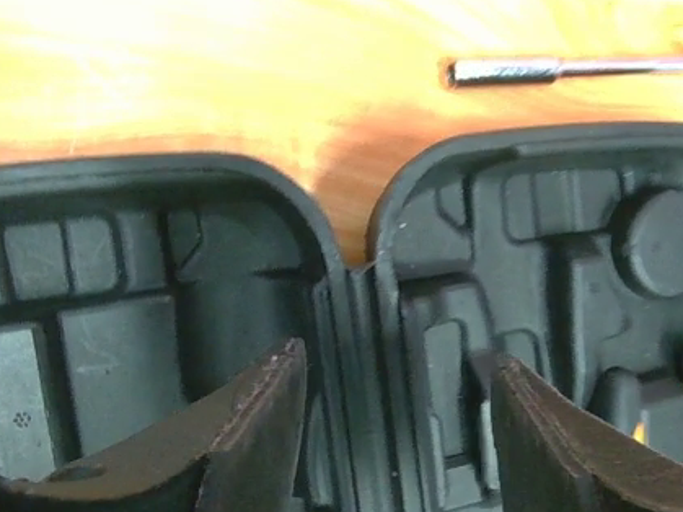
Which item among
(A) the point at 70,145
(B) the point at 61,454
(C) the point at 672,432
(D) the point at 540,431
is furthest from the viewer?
(C) the point at 672,432

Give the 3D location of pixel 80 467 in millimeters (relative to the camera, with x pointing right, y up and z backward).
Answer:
(-32, -26, -79)

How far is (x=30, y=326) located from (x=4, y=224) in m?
0.026

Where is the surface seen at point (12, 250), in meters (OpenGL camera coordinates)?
(-0.078, 0.001, -0.159)

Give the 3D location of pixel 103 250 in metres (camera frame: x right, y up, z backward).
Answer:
(-0.059, 0.001, -0.163)

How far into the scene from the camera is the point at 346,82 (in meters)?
0.188

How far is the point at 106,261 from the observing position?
16.3 centimetres

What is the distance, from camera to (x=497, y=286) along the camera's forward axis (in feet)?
0.627

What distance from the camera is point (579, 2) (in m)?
0.207

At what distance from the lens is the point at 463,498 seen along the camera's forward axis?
176 millimetres

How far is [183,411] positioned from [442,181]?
0.353 ft

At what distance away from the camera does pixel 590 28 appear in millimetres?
208

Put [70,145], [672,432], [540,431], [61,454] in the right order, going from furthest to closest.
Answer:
[672,432] > [70,145] > [61,454] > [540,431]

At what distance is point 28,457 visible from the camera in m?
0.148

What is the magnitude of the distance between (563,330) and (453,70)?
0.086 m

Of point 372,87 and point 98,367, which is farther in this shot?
point 372,87

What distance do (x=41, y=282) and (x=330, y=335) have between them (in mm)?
71

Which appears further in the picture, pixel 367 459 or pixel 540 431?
pixel 367 459

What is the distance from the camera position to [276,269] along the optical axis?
6.73 inches

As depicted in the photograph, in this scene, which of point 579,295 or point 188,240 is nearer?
point 188,240

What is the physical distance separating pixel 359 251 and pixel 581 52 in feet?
0.331

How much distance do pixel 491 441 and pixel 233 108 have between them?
0.385ft

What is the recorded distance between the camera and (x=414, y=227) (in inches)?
7.22
